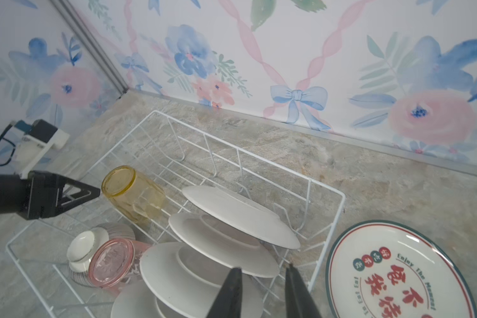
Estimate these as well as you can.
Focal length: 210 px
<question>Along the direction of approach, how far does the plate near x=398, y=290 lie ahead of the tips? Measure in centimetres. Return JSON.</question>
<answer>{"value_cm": 14.8}</answer>
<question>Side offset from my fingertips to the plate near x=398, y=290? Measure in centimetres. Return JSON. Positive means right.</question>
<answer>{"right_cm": 21.4}</answer>
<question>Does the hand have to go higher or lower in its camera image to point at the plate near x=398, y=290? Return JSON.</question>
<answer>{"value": "down"}</answer>
